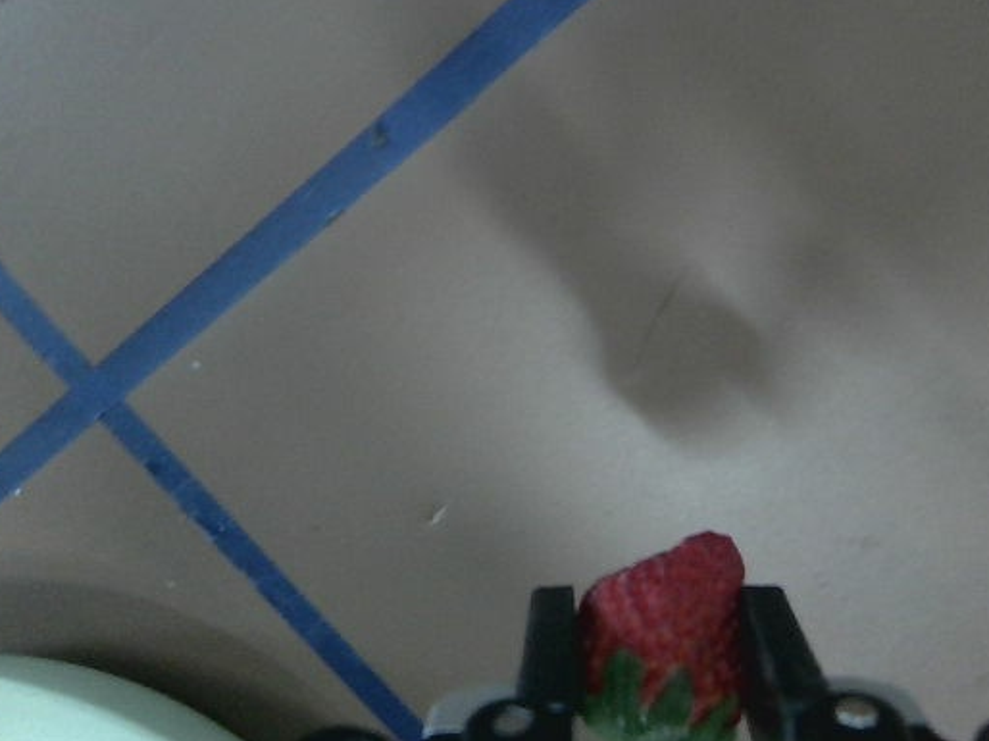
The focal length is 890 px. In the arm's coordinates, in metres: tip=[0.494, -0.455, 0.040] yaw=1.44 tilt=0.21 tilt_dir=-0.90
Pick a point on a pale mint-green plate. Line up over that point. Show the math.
Pale mint-green plate: at (50, 720)
Where the gripper would land: (657, 642)
Gap right in the image ≈ -0.168 m
Gap up in the image ≈ -0.066 m
Image right, in the arm's axes = (cos(yaw), sin(yaw)) = (cos(1.44), sin(1.44)) = (0.130, 0.991)
Image up, in the arm's axes = (-sin(yaw), cos(yaw)) = (-0.991, 0.130)
Move = gap right × image right + gap up × image up = -0.168 × (0.130, 0.991) + (-0.066) × (-0.991, 0.130) = (0.044, -0.175) m
Goal = tip + move = (0.494, -0.455) + (0.044, -0.175) = (0.538, -0.630) m
Distance to move = √(0.044² + (-0.175)²) = 0.180 m
Lined up already (within 0.02 m)? 0.180 ≥ 0.02, so no
